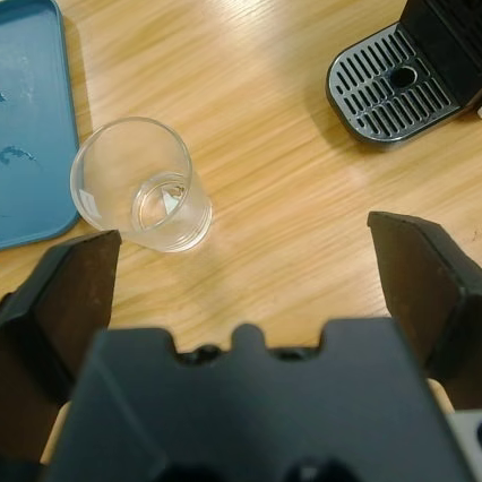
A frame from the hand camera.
**To get the cup at (x=136, y=184) to the drip tray at (x=387, y=92), which way does it have to go in the frame: down or up? Answer in JSON.**
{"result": "up"}

**I'm trying to figure out the layout here. Is the drip tray at (x=387, y=92) on the left or the right of the cup at (x=136, y=184) in the photo? Answer in JSON.**
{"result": "right"}

**Fingers open to 5.2 inches. Is the drip tray at (x=387, y=92) too wide for them? Answer in JSON.**
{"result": false}

